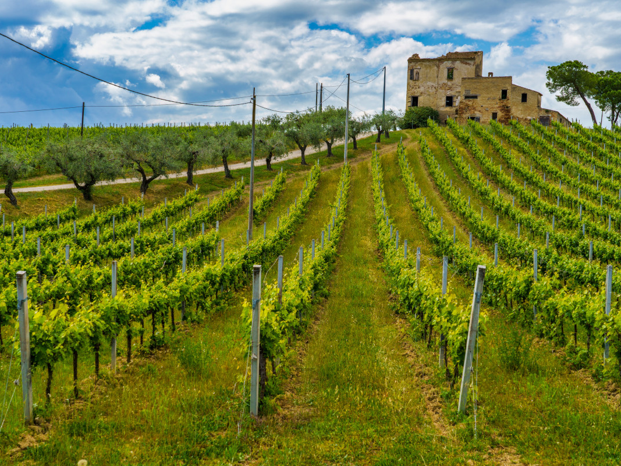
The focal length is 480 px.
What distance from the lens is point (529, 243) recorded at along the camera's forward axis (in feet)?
68.6

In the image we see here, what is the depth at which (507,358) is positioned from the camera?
9592mm

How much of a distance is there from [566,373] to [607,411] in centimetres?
176

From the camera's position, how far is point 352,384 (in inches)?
348

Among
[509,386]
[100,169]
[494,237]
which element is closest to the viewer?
[509,386]

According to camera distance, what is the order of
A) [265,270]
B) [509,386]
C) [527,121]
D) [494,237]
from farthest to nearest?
[527,121] > [494,237] > [265,270] > [509,386]

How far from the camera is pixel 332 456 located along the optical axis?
21.7 feet

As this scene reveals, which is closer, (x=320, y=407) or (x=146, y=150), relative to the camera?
(x=320, y=407)

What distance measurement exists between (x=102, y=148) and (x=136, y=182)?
5.77 m

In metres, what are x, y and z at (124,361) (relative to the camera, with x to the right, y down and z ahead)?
(-3.78, 2.61, 9.63)

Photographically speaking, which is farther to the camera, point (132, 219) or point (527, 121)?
point (527, 121)

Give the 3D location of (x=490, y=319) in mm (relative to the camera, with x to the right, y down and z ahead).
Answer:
(5001, 2405, 13387)

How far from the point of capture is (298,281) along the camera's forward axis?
1188 centimetres

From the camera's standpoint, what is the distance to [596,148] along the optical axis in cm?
4691

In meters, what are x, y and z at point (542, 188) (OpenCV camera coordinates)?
(17.02, -3.27, 35.36)

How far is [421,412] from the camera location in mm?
7899

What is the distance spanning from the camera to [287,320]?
8.67m

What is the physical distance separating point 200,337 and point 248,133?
150ft

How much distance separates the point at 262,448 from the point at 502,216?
26.9 meters

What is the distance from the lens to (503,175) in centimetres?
3707

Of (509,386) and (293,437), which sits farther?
(509,386)

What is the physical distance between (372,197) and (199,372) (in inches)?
1084

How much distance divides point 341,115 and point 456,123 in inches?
542
